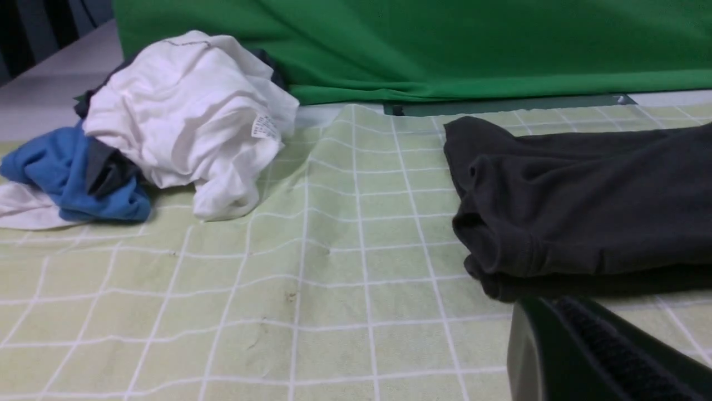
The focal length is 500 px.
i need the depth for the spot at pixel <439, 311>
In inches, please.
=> roughly 12.9in
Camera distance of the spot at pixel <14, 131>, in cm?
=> roughly 59.3cm
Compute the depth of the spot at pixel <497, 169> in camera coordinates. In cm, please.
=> roughly 37.1cm
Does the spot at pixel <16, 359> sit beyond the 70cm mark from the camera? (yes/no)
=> no
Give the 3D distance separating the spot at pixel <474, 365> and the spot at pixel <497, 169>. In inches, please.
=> roughly 5.8in
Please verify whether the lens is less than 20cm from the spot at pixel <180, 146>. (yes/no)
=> no
